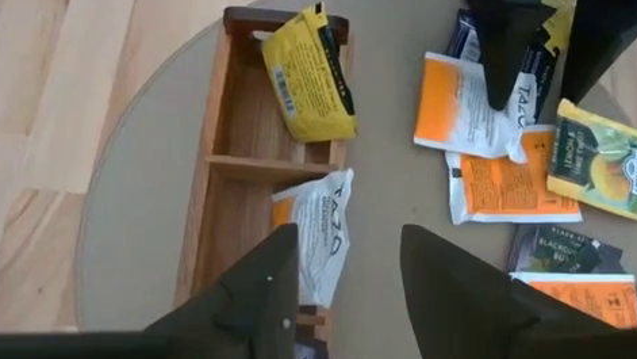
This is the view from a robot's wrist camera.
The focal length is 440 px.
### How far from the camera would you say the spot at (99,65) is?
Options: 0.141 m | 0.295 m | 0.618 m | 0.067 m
0.295 m

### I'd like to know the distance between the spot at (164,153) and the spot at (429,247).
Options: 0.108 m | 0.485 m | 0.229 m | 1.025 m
0.229 m

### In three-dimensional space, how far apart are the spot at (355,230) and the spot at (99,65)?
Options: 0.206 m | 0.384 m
0.206 m

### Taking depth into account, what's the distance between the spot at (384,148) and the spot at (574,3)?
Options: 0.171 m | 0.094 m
0.171 m

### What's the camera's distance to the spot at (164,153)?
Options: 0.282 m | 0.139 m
0.282 m

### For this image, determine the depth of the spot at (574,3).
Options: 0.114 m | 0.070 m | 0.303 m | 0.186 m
0.303 m

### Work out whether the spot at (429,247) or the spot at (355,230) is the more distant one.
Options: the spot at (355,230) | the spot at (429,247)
the spot at (355,230)

